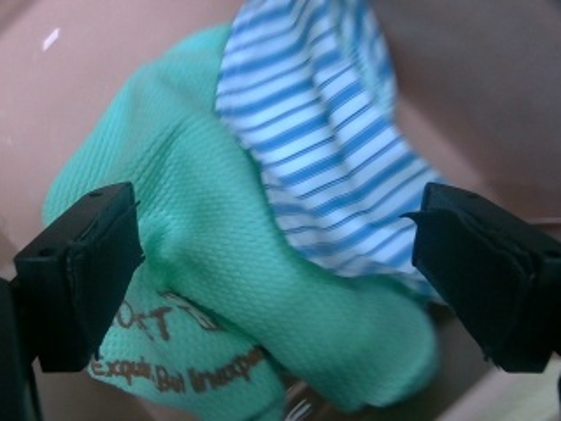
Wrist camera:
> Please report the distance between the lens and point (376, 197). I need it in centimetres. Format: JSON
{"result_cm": 16.4}
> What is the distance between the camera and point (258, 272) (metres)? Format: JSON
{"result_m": 0.146}
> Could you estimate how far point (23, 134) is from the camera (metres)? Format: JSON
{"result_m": 0.178}
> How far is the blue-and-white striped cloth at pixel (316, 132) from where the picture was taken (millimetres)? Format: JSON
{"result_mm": 166}
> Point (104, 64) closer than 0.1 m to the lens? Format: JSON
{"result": false}
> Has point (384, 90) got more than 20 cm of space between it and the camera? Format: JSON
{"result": false}
